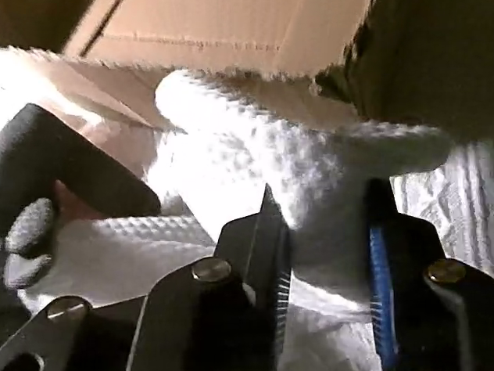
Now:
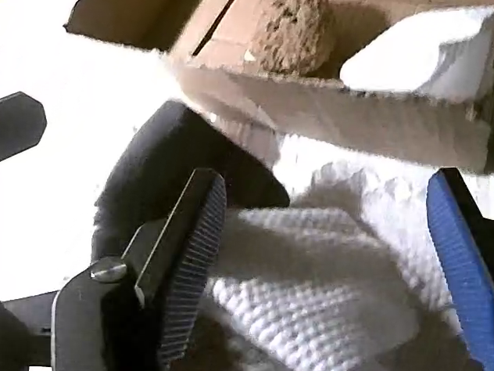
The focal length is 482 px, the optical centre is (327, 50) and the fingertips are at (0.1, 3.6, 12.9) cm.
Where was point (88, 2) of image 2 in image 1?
out of view
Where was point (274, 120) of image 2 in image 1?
[143, 116]
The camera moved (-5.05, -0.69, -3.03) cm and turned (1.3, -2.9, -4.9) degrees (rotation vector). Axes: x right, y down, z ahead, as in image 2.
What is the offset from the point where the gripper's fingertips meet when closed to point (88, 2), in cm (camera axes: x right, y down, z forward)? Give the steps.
Same point in image 1: out of view, so can't triangulate
Depth by eye ≈ 29.6 cm
Right of the camera ≈ -16.2 cm
Down from the camera ≈ -3.3 cm
Offset = (right, down, depth) - fingertips = (-16.2, -3.3, 29.6) - (0.1, 3.6, 12.9) = (-16.3, -6.9, 16.7) cm
Between the fingers? no
